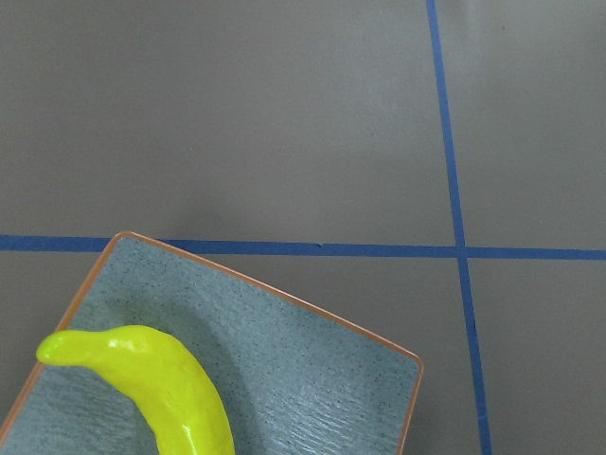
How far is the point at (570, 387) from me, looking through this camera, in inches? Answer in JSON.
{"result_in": 15.7}
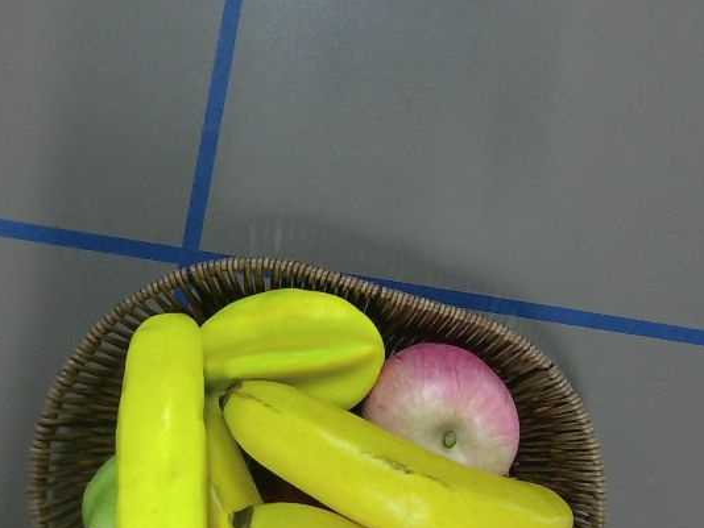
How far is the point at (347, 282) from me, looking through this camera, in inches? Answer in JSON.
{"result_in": 13.0}
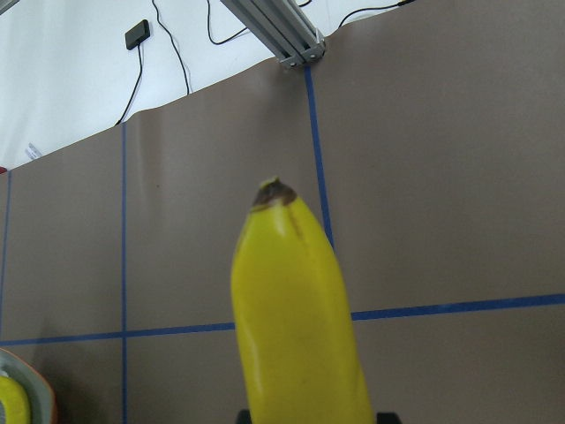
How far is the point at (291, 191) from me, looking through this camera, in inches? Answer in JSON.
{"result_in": 5.1}
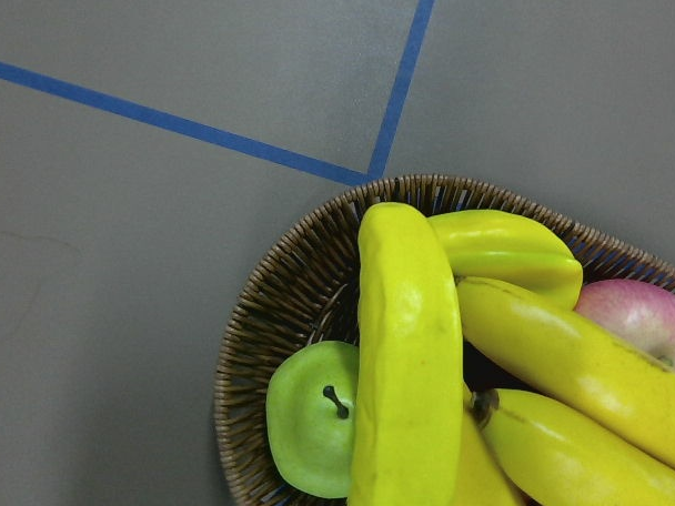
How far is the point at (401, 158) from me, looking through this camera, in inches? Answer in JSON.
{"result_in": 12.9}
